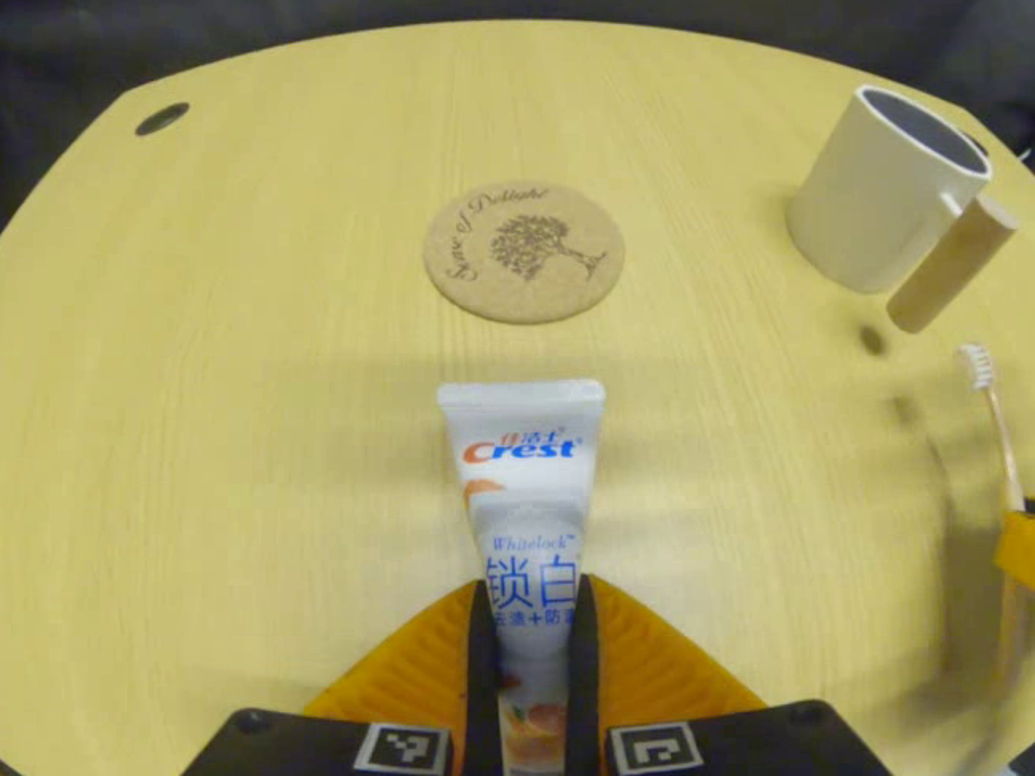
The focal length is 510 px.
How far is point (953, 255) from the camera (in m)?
0.148
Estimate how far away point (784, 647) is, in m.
0.147
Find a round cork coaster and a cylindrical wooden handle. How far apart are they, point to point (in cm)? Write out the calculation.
Round cork coaster: pixel (522, 255), depth ≈ 21.7 cm
Cylindrical wooden handle: pixel (959, 259), depth ≈ 14.6 cm
Difference across the image ≈ 17.7 cm
Depth difference = 21.7 − 14.6 = 7.1 cm
Distance = √(difference across the image² + depth difference²) = √(17.7² + 7.1²) = 19.1 cm
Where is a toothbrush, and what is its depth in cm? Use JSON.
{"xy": [967, 355], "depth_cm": 15.8}
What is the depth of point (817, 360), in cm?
20.7
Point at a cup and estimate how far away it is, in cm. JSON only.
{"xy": [889, 212], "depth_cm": 17.9}
